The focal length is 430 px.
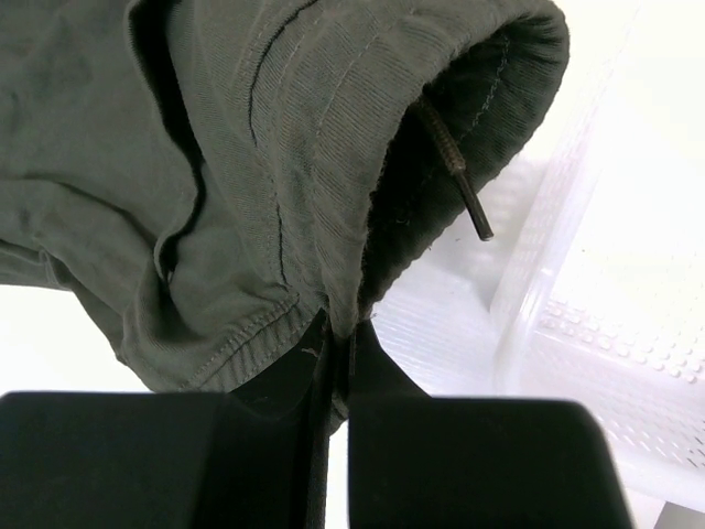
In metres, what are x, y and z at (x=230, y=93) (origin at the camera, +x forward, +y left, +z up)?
(0.120, 0.037, 0.047)

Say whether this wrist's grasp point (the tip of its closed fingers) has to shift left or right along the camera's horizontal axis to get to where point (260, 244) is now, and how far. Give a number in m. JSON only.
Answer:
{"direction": "left", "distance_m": 0.029}

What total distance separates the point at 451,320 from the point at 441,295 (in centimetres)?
1.9

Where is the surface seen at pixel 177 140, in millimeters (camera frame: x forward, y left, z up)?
(235, 101, 66)

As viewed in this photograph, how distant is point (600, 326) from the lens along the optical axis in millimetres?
311

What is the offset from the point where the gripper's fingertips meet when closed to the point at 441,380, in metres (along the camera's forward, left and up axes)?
(0.155, -0.061, -0.065)

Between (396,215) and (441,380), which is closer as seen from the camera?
(396,215)

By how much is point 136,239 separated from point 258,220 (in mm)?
140

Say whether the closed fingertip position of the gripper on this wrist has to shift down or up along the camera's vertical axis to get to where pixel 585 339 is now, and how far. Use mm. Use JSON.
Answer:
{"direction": "down", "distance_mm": 38}

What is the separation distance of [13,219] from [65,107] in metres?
0.072

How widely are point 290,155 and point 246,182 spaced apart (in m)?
0.038

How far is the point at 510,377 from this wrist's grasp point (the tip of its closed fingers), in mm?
101

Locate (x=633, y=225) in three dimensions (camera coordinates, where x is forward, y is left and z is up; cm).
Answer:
(30.4, -19.3, 2.6)

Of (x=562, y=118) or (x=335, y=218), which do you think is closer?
(x=335, y=218)

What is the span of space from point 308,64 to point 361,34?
0.014m

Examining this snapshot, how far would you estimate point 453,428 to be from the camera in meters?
0.032

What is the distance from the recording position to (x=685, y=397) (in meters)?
0.304

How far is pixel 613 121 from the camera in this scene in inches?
7.82

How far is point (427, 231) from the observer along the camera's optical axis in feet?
0.462

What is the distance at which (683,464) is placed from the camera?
0.229 meters

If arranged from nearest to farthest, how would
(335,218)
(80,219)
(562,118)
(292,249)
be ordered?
(335,218) < (292,249) < (80,219) < (562,118)

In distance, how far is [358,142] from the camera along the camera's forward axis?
3.76 inches

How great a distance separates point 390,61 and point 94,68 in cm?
23.6

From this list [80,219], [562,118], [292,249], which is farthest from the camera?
[562,118]

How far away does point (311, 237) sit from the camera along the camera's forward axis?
0.121 metres

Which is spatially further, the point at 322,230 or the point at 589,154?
the point at 589,154

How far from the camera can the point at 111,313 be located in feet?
0.829
